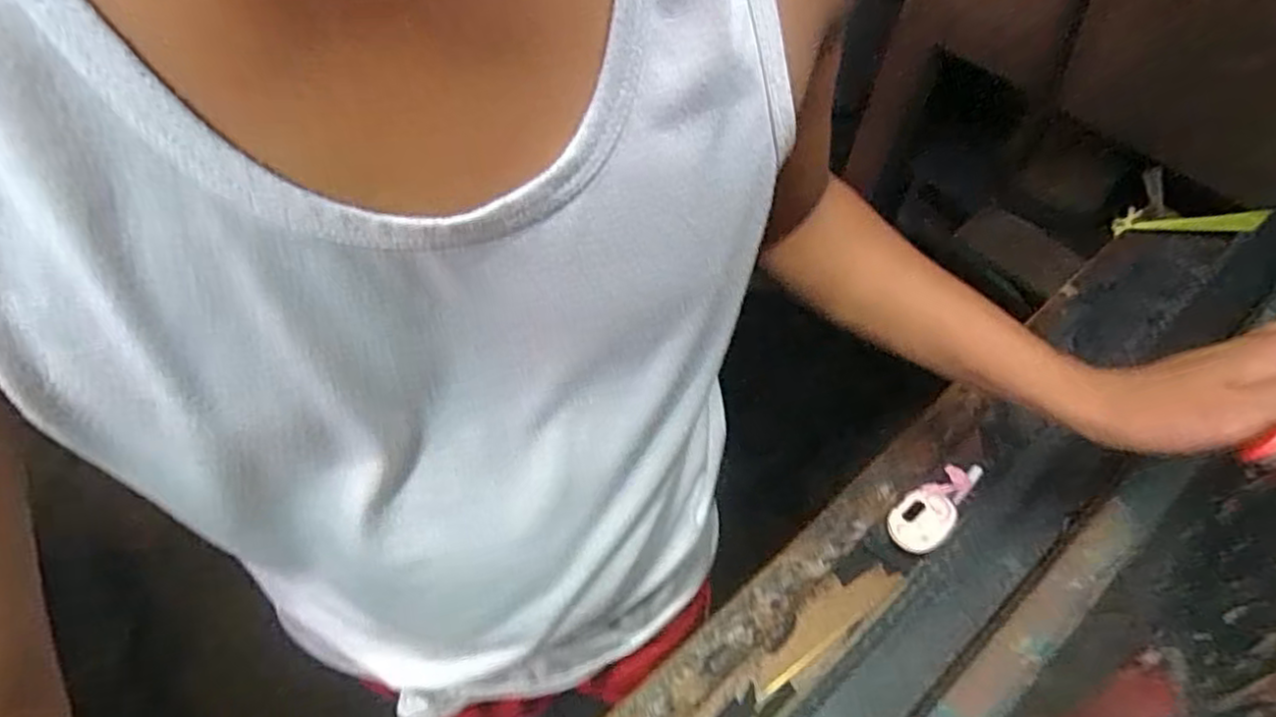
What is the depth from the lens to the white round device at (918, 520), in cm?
55.3
